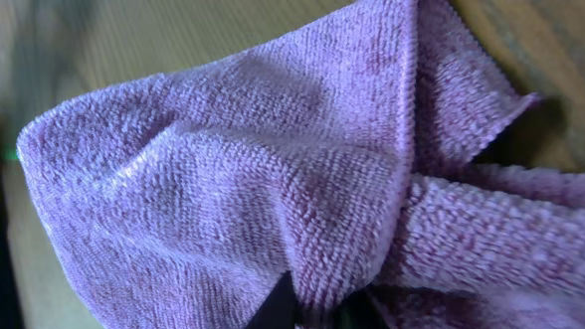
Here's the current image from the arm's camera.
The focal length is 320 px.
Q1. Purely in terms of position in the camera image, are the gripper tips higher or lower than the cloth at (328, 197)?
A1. In the camera image, the gripper tips appear lower than the cloth at (328, 197).

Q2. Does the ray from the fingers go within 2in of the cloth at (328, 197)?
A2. yes

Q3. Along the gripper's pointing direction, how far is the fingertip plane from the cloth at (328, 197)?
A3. Around 0.7cm forward.

